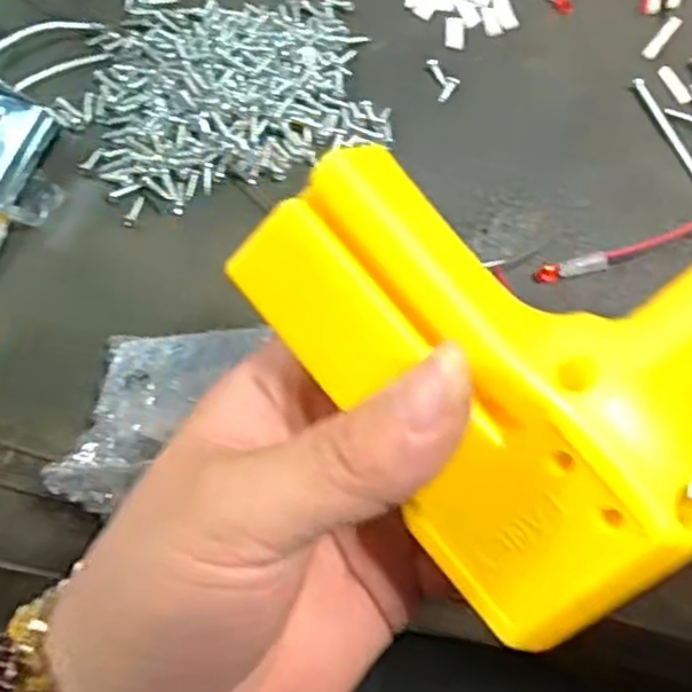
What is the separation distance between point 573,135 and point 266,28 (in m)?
0.149

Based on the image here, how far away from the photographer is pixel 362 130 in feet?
1.019

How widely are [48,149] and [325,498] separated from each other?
0.234 metres

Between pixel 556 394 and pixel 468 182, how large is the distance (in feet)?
0.567

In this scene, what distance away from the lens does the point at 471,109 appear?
314 millimetres

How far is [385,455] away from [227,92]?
223 mm

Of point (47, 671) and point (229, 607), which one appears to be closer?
point (229, 607)

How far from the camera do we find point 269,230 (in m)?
0.166

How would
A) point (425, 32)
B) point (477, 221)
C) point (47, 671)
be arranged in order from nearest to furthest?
1. point (47, 671)
2. point (477, 221)
3. point (425, 32)

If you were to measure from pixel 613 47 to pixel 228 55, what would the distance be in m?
0.177

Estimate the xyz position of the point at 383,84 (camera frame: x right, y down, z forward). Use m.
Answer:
(0.017, -0.118, 0.319)

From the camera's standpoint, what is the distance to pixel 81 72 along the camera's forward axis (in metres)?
0.329

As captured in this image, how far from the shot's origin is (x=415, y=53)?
1.063ft

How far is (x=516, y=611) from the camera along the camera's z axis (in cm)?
16.4

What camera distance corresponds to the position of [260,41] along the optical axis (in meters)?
0.324

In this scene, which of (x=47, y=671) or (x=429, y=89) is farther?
(x=429, y=89)

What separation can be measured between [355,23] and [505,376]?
243mm

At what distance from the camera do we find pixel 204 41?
1.066 ft

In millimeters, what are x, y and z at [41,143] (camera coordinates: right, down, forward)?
(-123, -84, 307)

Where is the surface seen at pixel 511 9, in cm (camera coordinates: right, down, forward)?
(7.9, -16.2, 32.9)

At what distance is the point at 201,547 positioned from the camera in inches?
6.11

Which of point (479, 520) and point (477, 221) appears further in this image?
point (477, 221)

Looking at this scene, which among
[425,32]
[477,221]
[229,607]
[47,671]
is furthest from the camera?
[425,32]
